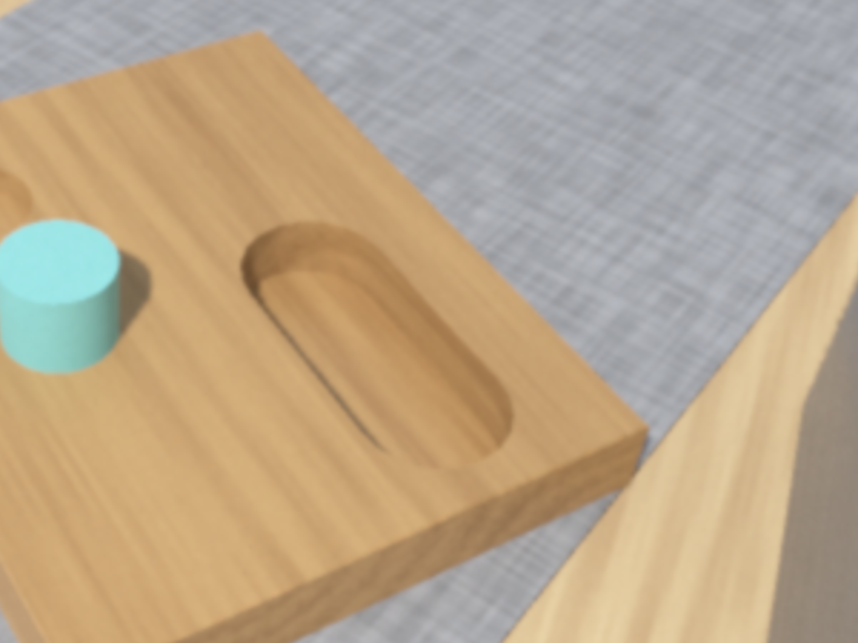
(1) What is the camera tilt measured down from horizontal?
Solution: ~43°
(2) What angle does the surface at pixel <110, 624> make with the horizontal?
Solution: ~0°
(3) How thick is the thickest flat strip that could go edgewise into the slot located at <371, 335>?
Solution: ~3.1 centimetres
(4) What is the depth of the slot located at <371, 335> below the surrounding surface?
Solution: ~1.4 centimetres
